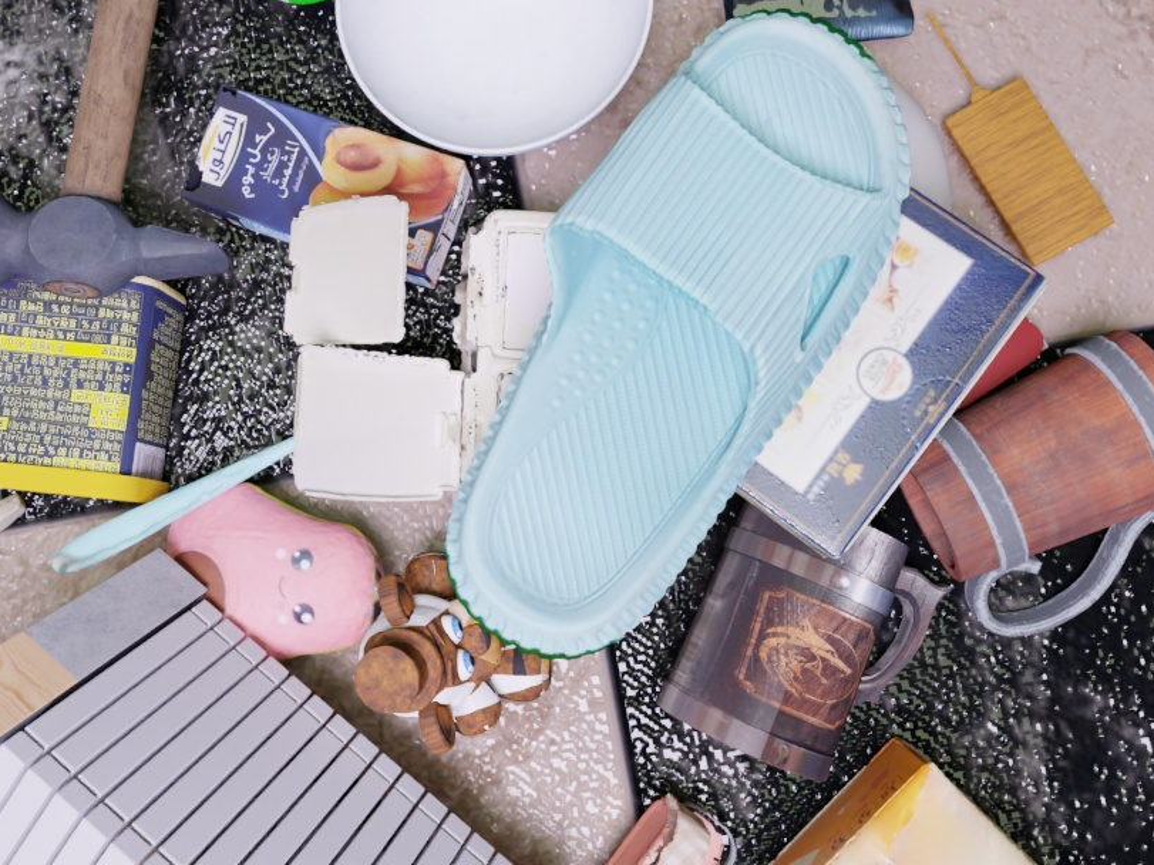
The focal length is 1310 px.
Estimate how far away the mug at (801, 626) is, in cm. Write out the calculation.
Opposite edges: (871, 527), (765, 763)
True span across the view: about 11.7 cm
Span in pixels = sqrt((871 - 765)^2 + (763 - 527)^2) = 259 px
Distance from the camera = focal length * true span / span in pixels = 1310 * 11.7 / 259 = 59.2 cm
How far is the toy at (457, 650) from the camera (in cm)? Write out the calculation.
Opposite edges: (391, 573), (521, 701)
True span across the view: about 8.1 cm
Span in pixels = sqrt((521 - 391)^2 + (701 - 573)^2) = 182 px
Distance from the camera = focal length * true span / span in pixels = 1310 * 8.1 / 182 = 58.3 cm
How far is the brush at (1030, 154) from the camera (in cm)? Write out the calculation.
Opposite edges: (928, 12), (1076, 244)
True span across the view: about 13.2 cm
Span in pixels = sqrt((1076 - 928)^2 + (244 - 12)^2) = 275 px
Distance from the camera = focal length * true span / span in pixels = 1310 * 13.2 / 275 = 62.9 cm
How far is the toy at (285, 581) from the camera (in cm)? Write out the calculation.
Opposite edges: (204, 503), (361, 640)
True span across the view: about 9.8 cm
Span in pixels = sqrt((361 - 204)^2 + (640 - 503)^2) = 208 px
Distance from the camera = focal length * true span / span in pixels = 1310 * 9.8 / 208 = 61.7 cm
